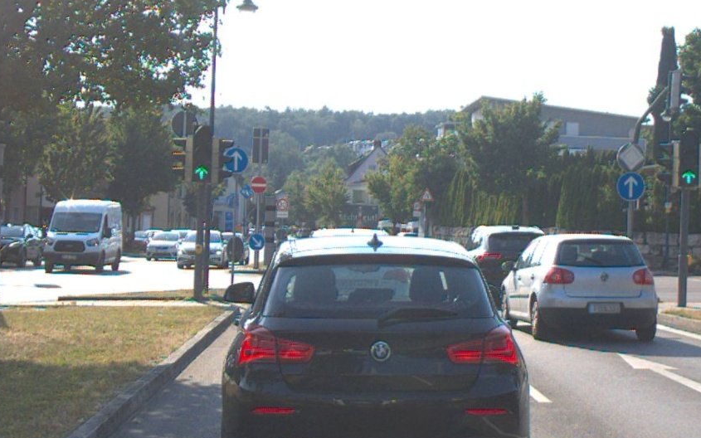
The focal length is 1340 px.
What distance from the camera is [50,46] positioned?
47.6 feet

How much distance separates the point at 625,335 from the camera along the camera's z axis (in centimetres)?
1958

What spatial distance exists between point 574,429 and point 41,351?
682 cm

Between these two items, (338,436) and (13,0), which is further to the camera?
(13,0)

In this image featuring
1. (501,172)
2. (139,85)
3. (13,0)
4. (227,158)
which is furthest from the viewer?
(501,172)

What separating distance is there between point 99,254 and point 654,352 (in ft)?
104

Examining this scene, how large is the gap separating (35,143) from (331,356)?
186 ft

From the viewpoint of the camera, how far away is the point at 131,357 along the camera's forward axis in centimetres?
1388

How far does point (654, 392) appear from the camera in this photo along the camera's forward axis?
41.5ft

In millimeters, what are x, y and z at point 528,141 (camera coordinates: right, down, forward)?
(8040, -3358, 60615)

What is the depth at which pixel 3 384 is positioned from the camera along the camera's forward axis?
462 inches

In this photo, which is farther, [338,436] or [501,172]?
[501,172]

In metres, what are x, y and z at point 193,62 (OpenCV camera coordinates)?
(-1.89, -1.80, 16.15)

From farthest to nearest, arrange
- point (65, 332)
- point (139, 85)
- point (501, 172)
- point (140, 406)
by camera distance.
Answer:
point (501, 172)
point (65, 332)
point (139, 85)
point (140, 406)

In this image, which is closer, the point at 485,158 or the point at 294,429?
the point at 294,429

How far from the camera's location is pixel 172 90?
15.7 metres

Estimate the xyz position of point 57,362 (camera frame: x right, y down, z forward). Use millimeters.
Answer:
(-2934, 1367, 13423)

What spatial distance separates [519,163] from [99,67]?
44.4 m

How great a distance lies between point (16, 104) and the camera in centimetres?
1472

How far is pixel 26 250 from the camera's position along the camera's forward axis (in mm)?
51577

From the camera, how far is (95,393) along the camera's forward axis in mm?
11066

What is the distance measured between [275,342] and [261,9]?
76.2 ft

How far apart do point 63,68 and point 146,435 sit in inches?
248
